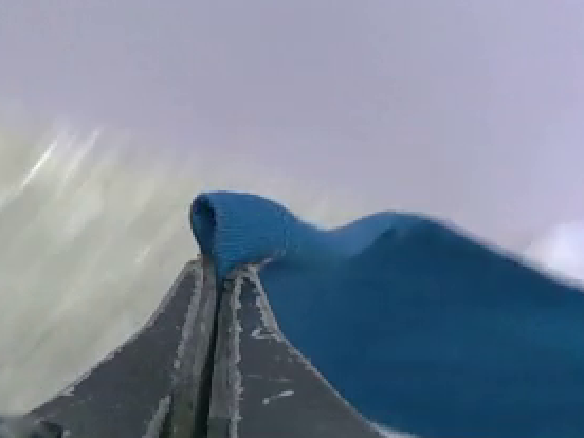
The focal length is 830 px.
lens-to-surface at (x=386, y=81) distance - 69 centimetres
lens-to-surface at (x=32, y=22) distance - 57 centimetres
lens-to-surface at (x=345, y=422) distance - 8 centimetres
lens-to-surface at (x=68, y=22) distance - 58 centimetres
lens-to-surface at (x=168, y=436) distance - 8 centimetres
lens-to-surface at (x=153, y=155) distance - 72 centimetres
